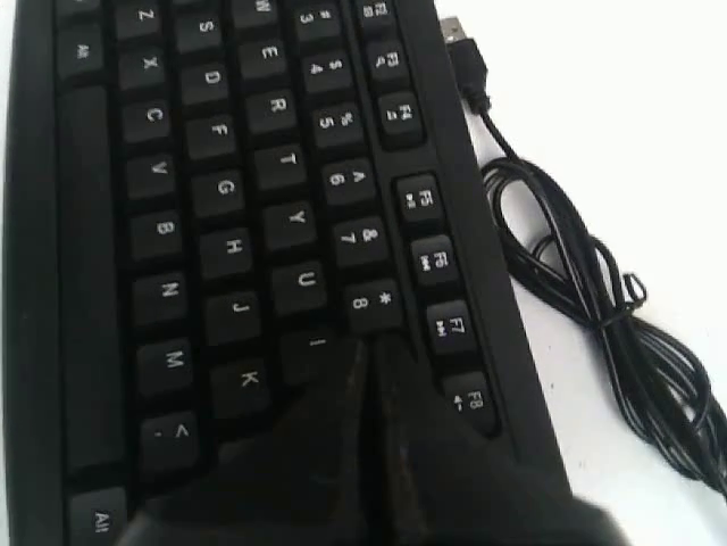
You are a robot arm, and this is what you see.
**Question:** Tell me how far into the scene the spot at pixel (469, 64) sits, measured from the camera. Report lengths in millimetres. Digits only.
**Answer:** 189

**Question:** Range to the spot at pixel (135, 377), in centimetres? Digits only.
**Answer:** 14.8

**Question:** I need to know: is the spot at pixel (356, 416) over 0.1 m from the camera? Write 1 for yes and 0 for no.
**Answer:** 0

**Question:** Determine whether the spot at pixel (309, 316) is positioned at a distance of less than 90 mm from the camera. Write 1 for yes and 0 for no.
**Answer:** 0

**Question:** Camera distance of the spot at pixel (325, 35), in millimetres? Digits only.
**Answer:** 176

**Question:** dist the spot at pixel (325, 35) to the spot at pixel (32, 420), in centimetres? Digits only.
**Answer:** 13.8

